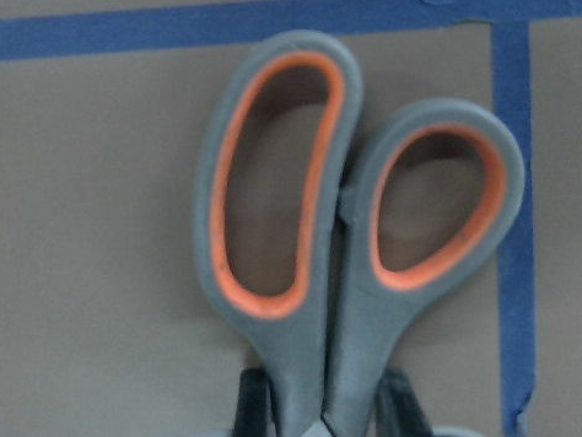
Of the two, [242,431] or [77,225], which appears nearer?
[242,431]

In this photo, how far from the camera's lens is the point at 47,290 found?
149 millimetres

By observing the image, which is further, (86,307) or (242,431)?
(86,307)

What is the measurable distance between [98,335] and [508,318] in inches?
4.31

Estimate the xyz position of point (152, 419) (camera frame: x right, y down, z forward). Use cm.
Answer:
(-3.8, 5.5, 15.6)

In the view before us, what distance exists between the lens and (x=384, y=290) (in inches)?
5.49

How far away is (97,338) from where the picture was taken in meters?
0.15

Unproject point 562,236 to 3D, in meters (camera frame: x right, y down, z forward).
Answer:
(0.071, 0.005, 0.151)

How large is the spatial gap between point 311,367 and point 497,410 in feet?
0.19

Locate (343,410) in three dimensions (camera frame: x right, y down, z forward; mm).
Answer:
(13, 47, 142)

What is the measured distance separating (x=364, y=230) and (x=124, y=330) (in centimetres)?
6.9

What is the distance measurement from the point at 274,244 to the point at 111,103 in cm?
5.4

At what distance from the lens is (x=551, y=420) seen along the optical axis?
16.0 cm

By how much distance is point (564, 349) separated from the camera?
15.7 centimetres

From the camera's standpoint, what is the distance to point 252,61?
13.8 centimetres

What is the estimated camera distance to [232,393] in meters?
0.16

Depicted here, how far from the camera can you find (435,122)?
0.443 ft

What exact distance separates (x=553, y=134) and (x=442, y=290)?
4.9 centimetres

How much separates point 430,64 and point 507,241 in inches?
1.98

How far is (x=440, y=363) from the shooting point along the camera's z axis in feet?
0.51
